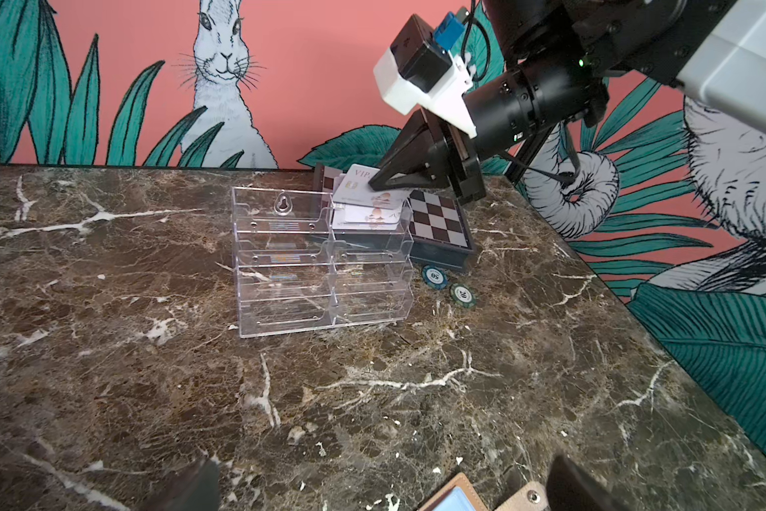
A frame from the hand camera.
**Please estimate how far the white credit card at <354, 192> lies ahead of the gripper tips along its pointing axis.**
320 mm.

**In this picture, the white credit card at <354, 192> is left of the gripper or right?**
Left.

